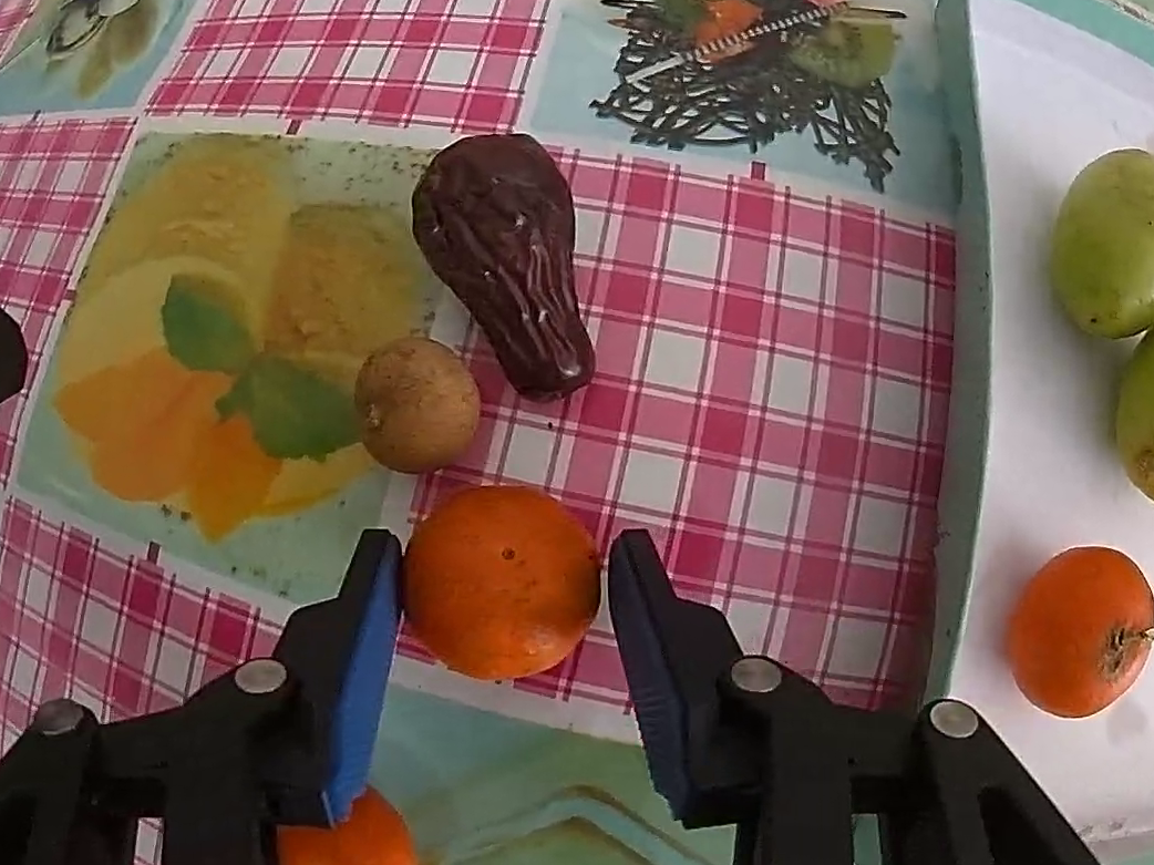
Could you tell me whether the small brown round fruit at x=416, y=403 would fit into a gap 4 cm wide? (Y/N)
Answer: Y.
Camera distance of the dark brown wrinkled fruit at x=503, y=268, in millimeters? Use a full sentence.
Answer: In camera coordinates, the dark brown wrinkled fruit at x=503, y=268 has a depth of 122 mm.
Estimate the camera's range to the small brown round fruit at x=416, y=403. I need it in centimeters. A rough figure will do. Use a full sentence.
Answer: The estimated depth of the small brown round fruit at x=416, y=403 from the camera is 12 cm.
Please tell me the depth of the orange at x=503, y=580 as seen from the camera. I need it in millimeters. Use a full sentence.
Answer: The z-distance from the camera to the orange at x=503, y=580 is 106 mm.
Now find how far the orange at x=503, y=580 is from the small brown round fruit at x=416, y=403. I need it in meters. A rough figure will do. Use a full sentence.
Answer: From the small brown round fruit at x=416, y=403 to the orange at x=503, y=580 it is 0.04 m.
